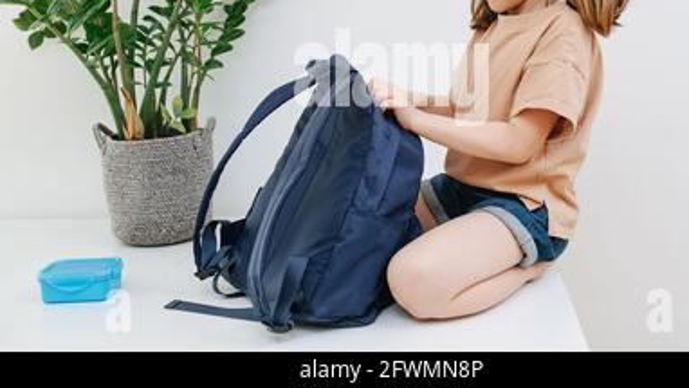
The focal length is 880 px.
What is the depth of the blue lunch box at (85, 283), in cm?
111.3
